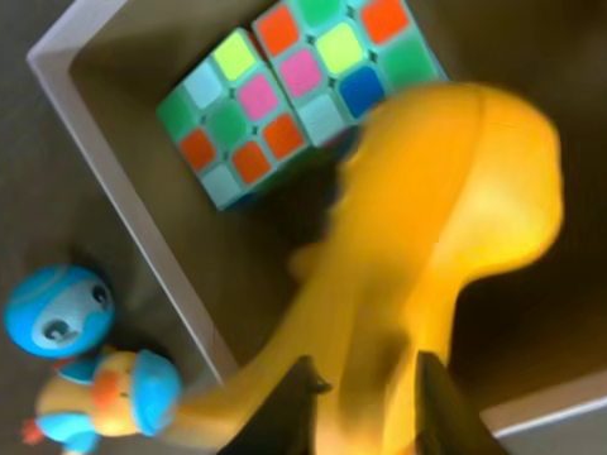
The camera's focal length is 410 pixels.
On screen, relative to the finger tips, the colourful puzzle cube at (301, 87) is higher.
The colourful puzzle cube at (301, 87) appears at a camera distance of 16 cm.
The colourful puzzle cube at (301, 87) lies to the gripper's left.
